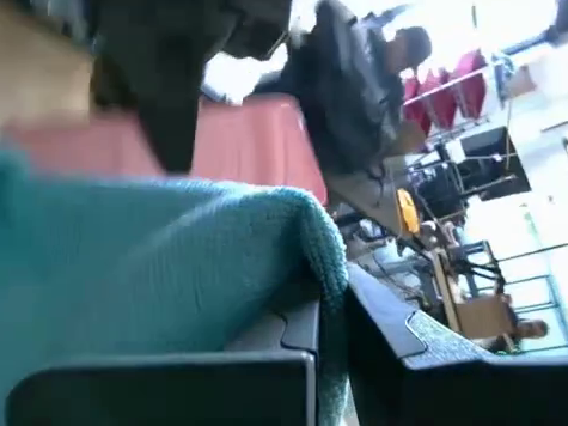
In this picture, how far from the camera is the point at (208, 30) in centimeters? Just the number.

18.6

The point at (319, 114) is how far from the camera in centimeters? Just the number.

113.4

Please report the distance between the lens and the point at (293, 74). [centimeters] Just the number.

118.7

